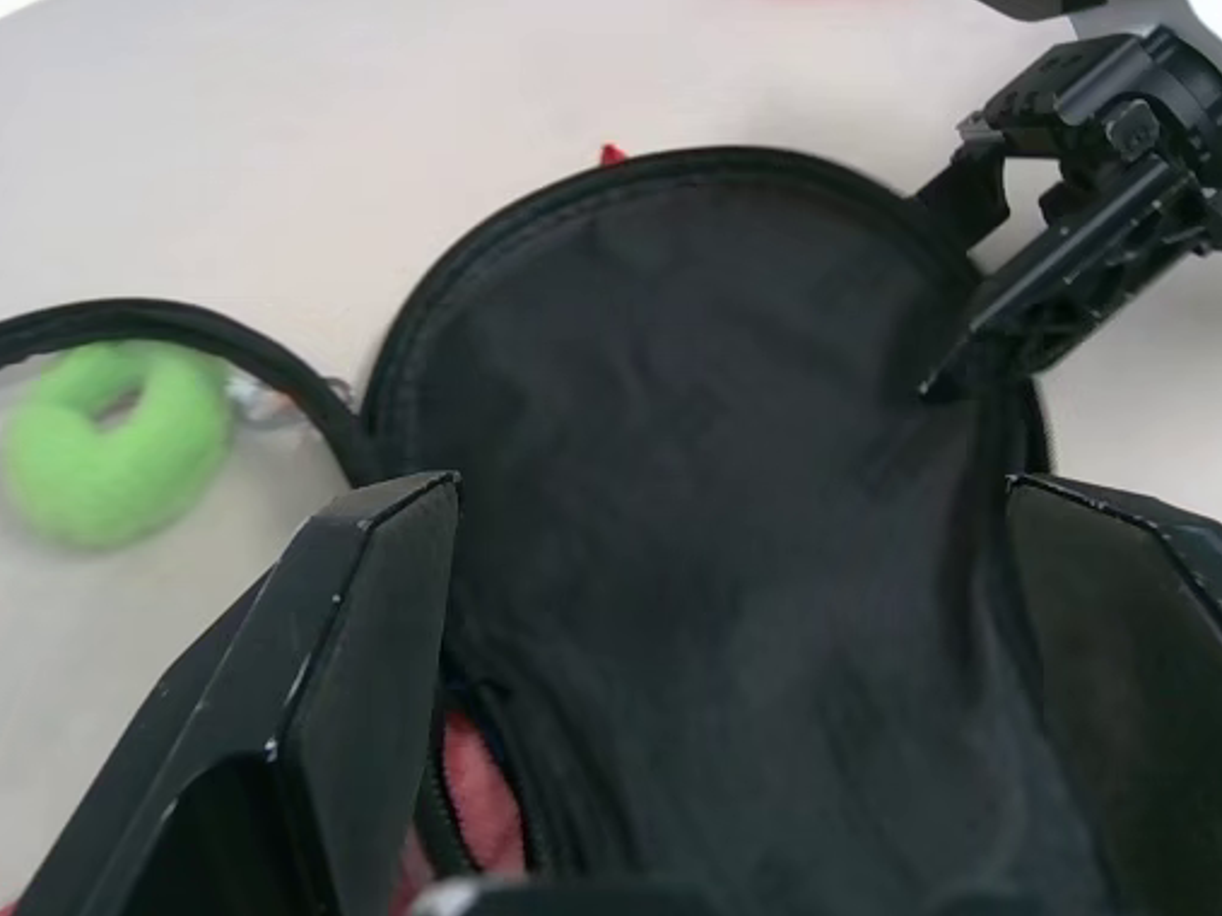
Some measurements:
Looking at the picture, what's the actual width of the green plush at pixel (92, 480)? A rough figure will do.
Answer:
6cm
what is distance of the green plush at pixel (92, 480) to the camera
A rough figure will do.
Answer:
24cm
